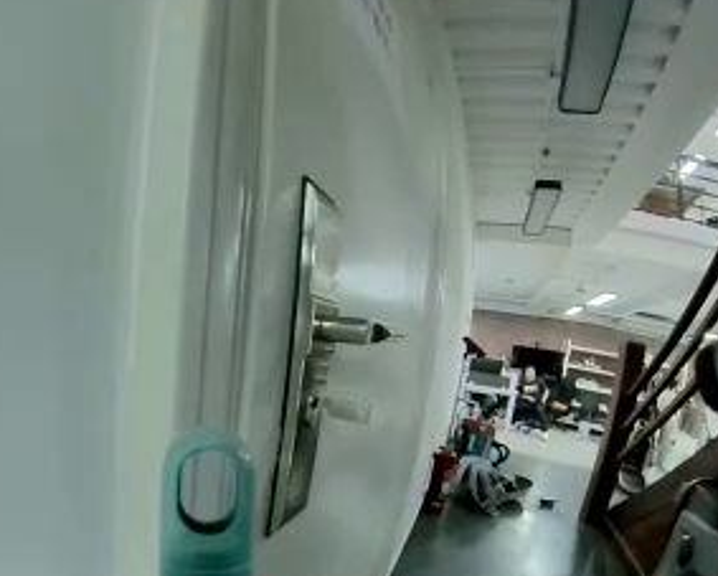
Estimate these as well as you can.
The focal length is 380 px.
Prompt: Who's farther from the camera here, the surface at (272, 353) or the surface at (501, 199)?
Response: The surface at (501, 199)

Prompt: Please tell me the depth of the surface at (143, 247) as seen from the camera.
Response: Approximately 163 millimetres

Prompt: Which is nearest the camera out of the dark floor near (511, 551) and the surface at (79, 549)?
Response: The surface at (79, 549)

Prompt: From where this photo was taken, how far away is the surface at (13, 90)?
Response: Approximately 107 millimetres

